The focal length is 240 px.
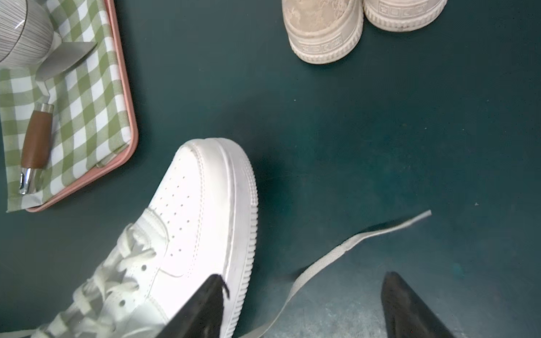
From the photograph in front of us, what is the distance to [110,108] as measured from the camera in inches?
13.77

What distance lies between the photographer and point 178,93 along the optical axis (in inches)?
12.98

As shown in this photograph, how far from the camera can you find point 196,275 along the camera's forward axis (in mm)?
186

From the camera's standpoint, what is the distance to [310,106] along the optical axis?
0.255m

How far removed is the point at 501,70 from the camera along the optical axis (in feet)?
0.618

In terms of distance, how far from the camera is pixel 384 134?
0.223 metres

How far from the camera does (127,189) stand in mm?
347

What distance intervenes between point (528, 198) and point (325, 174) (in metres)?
0.163

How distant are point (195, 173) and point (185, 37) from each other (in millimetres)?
229

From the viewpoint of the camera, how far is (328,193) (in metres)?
0.239

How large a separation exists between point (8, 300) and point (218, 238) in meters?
0.437

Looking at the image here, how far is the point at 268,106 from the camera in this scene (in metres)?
0.275

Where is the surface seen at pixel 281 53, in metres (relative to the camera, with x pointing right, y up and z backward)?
(0.014, 0.125, -0.275)

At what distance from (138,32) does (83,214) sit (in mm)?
258

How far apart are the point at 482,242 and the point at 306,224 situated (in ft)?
0.483

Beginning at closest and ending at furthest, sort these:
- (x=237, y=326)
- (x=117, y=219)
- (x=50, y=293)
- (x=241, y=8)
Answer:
(x=237, y=326) < (x=241, y=8) < (x=117, y=219) < (x=50, y=293)

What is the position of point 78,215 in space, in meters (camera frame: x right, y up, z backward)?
(-0.268, -0.060, -0.379)

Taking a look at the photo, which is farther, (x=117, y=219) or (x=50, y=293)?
(x=50, y=293)

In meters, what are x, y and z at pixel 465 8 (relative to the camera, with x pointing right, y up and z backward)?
(0.184, 0.141, -0.203)

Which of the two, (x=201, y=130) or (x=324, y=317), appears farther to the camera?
(x=201, y=130)

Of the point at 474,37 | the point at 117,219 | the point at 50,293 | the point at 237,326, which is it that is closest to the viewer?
the point at 474,37

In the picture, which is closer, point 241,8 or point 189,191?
point 189,191

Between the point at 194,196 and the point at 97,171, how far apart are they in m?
0.232
